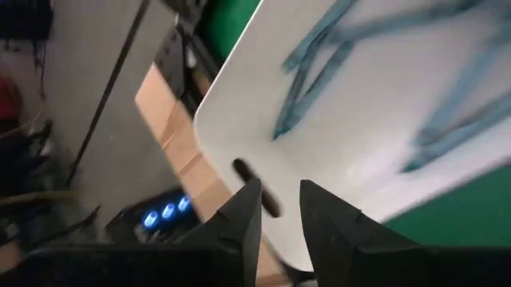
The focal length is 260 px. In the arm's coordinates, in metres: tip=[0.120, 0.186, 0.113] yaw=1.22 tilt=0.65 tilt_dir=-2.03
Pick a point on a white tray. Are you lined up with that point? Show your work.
White tray: at (346, 150)
Spot straight below the gripper: (365, 134)
Offset right in the image ≈ -0.013 m
Offset up in the image ≈ -0.016 m
Image right, in the arm's axes = (cos(yaw), sin(yaw)) = (cos(1.22), sin(1.22)) = (0.344, 0.939)
Image up, in the arm's axes = (-sin(yaw), cos(yaw)) = (-0.939, 0.344)
Move = offset right × image right + offset up × image up = -0.013 × (0.344, 0.939) + (-0.016) × (-0.939, 0.344) = (0.011, -0.018) m
Goal = tip + move = (0.120, 0.186) + (0.011, -0.018) = (0.131, 0.168) m
Distance to move = √(0.011² + (-0.018)²) = 0.021 m
Lined up (within 0.02 m)? 0.021 ≥ 0.02, so no
